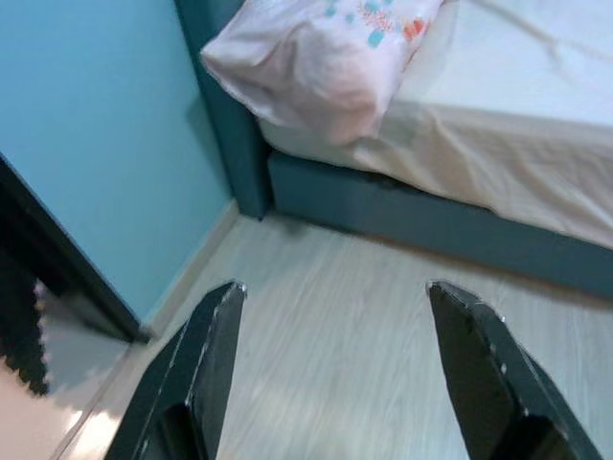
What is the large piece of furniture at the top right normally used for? Sleeping or resting
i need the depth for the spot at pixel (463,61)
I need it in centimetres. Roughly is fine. Roughly 76 centimetres.
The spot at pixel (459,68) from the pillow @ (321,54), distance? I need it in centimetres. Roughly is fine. Roughly 28 centimetres.
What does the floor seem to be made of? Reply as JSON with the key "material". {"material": "wood or wood-look laminate"}
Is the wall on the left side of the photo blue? Yes, the wall on the left is light blue.
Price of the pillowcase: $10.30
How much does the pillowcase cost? The pillowcase costs $10.30.
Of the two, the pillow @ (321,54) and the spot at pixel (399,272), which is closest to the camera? The pillow @ (321,54).
